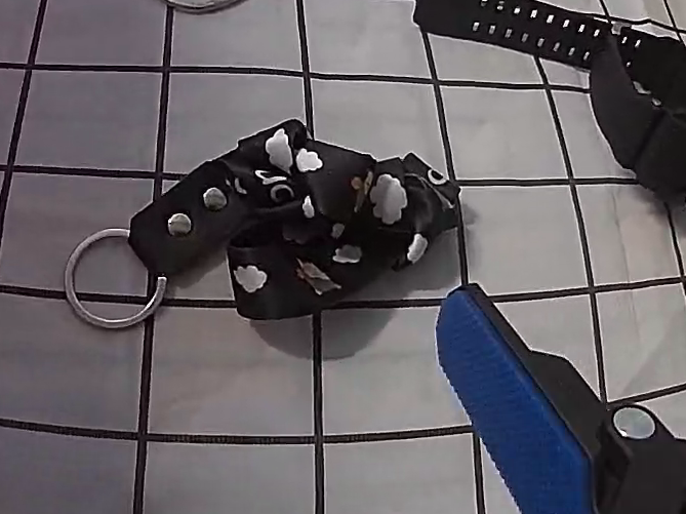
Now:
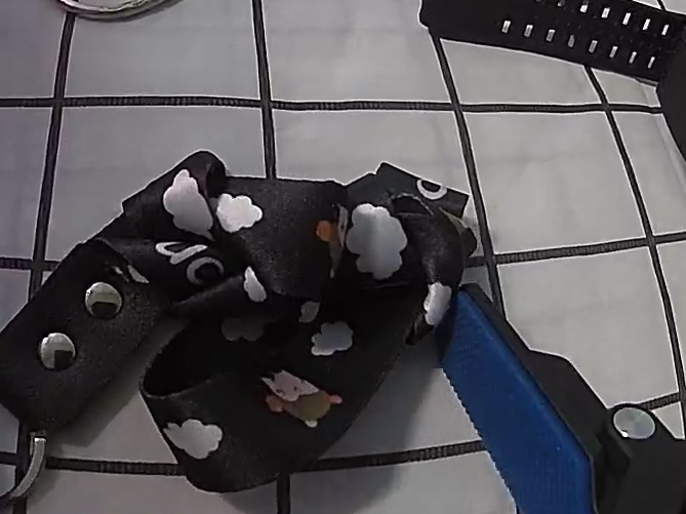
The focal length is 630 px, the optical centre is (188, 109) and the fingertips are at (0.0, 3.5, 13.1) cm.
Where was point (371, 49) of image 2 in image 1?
[378, 40]
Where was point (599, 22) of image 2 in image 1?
[545, 25]
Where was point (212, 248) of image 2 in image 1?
[289, 179]
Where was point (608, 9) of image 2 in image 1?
[552, 16]
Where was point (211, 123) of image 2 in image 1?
[269, 86]
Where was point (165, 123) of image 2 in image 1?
[239, 85]
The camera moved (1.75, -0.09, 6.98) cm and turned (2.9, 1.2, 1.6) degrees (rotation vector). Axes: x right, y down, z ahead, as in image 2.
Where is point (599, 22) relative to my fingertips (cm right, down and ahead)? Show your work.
In image 1: (545, 25)
Lens distortion: too large to triangulate
Estimated depth ≈ 14.4 cm
Right of the camera ≈ 11.2 cm
Down from the camera ≈ -2.4 cm
From the fingertips = (right, down, depth) - fingertips = (11.2, -2.4, 14.4) - (0.0, 3.5, 13.1) = (11.2, -5.9, 1.3) cm
Between the fingers? no
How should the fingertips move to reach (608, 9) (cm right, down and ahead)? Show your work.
In image 1: (552, 16)
Lens distortion: too large to triangulate
Estimated depth ≈ 14.3 cm
Right of the camera ≈ 11.5 cm
Down from the camera ≈ -2.7 cm
From the fingertips = (right, down, depth) - fingertips = (11.5, -2.7, 14.3) - (0.0, 3.5, 13.1) = (11.5, -6.2, 1.2) cm
Between the fingers? no
